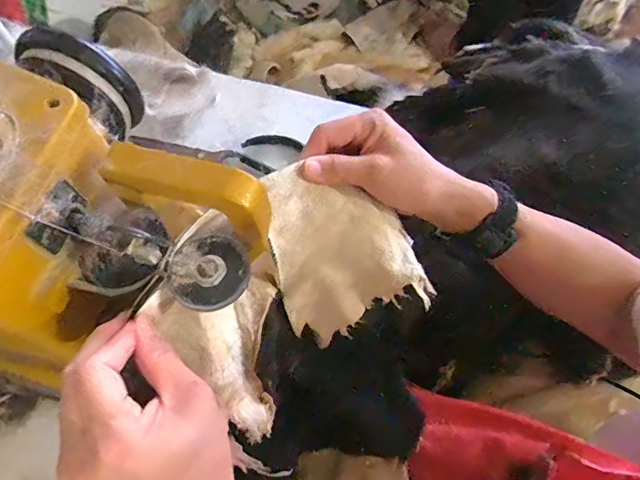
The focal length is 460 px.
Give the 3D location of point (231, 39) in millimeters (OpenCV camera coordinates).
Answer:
(-284, -641, 1454)

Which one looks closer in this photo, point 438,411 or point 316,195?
point 316,195

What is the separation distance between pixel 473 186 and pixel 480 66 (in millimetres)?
350

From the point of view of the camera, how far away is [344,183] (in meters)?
0.356

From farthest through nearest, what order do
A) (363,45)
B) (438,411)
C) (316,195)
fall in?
1. (363,45)
2. (438,411)
3. (316,195)

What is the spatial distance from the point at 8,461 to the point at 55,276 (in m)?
0.242

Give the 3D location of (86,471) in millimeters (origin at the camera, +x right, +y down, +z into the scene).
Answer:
(-115, 114, 225)

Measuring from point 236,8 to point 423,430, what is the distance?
1.429 metres

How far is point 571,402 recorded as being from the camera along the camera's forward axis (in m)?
0.575

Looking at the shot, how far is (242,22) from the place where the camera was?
1.486 metres

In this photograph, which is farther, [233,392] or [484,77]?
[484,77]

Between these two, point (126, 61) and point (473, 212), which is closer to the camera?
point (473, 212)

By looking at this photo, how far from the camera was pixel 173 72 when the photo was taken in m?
0.566

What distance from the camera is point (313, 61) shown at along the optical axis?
1446 mm

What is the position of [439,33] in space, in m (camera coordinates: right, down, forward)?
(0.411, -0.707, 1.563)

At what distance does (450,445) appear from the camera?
0.492 m

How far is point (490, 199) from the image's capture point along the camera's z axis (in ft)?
1.249

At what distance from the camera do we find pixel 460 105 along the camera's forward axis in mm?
679

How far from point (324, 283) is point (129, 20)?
1.203 m

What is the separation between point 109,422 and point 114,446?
0.011 metres

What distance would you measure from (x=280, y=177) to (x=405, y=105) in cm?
45.0

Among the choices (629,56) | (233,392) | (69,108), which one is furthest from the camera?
(629,56)

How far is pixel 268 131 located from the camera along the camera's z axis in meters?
0.538
